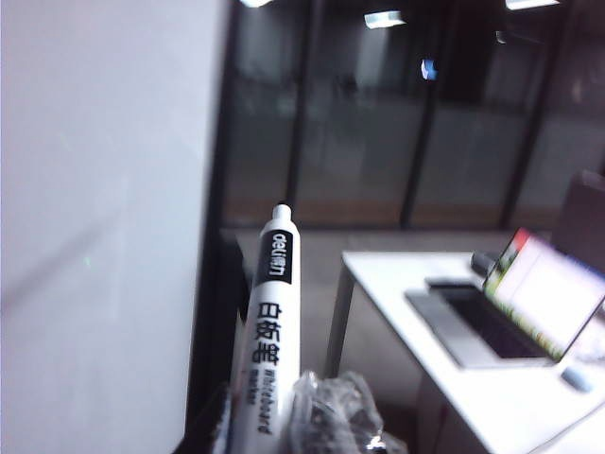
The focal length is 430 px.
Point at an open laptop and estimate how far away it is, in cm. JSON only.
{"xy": [510, 303], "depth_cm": 114.6}
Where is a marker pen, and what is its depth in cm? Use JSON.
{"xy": [269, 331], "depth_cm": 10.3}
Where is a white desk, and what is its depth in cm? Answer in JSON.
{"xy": [406, 303], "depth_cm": 115.4}
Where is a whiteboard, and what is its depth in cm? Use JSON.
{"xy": [105, 218], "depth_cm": 32.9}
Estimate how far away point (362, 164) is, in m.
3.18
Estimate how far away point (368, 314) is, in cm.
244.0
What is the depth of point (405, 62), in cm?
295.6
